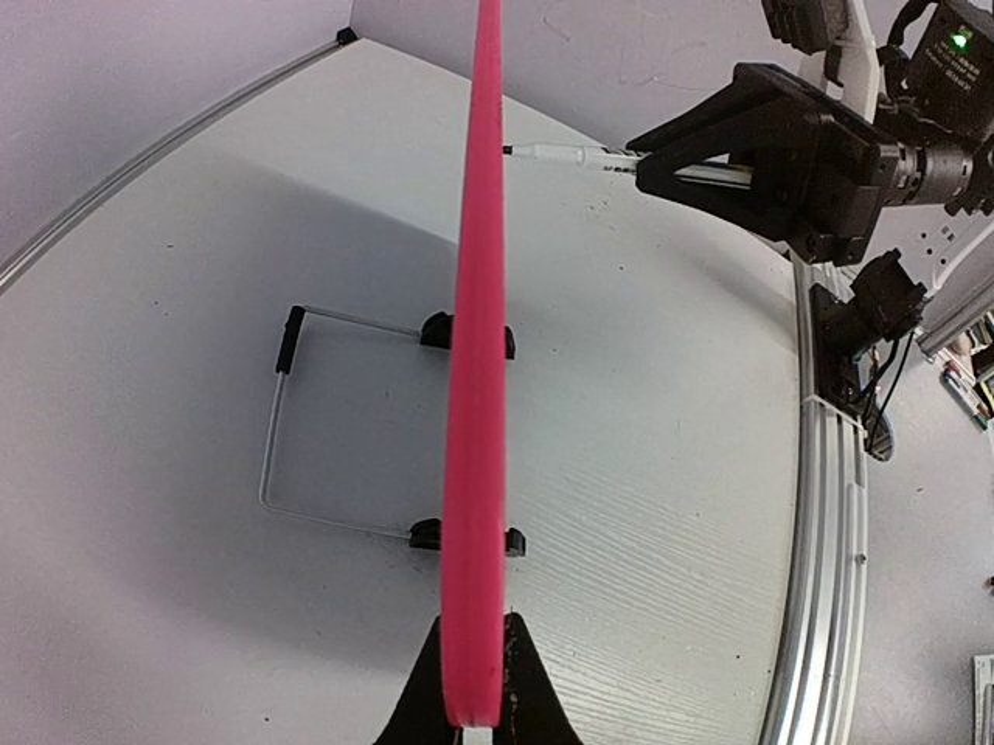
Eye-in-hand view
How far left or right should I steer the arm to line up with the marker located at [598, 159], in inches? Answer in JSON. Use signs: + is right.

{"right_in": 1.8}

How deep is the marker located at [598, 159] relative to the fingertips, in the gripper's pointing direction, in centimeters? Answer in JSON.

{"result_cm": 15.4}

